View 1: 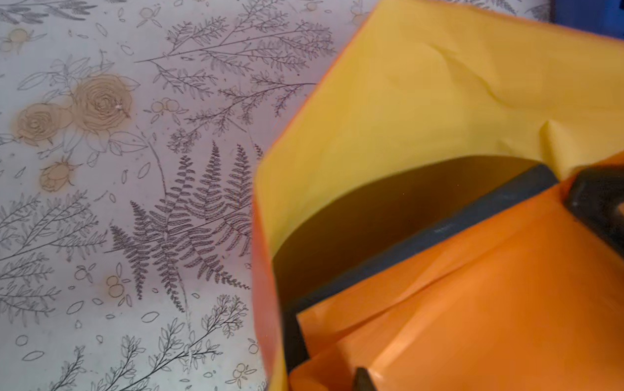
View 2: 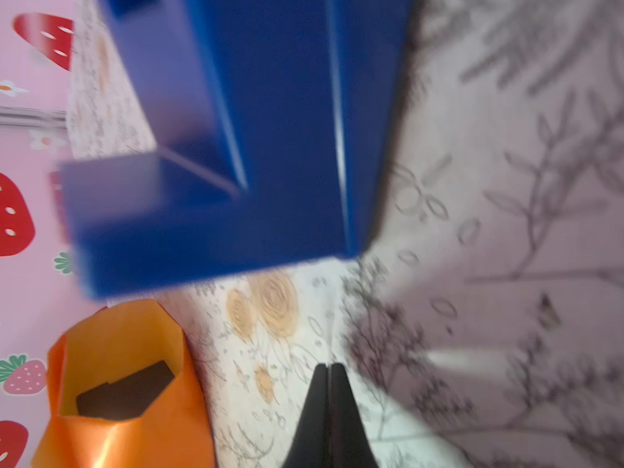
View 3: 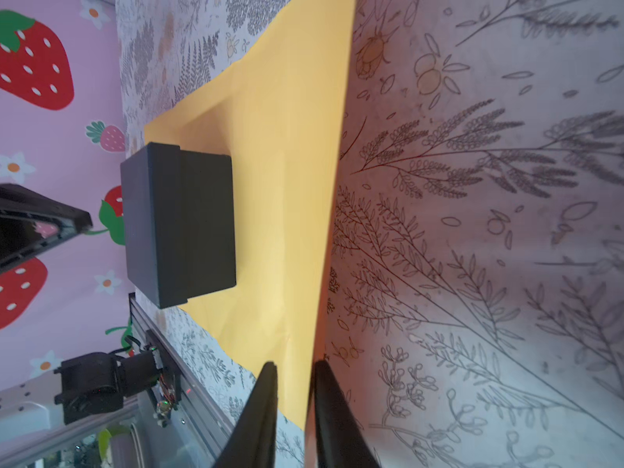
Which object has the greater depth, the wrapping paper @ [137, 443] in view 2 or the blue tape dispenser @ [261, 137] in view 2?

the wrapping paper

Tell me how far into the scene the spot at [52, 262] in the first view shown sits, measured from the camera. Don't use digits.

eight inches

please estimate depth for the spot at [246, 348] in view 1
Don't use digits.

eight inches

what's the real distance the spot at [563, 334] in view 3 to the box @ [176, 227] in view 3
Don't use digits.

ten inches

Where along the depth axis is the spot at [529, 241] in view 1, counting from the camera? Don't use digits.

four inches

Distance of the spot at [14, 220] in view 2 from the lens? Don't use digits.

twenty-six inches

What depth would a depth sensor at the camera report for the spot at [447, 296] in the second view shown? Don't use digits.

three inches

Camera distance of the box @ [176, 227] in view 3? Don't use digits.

nine inches

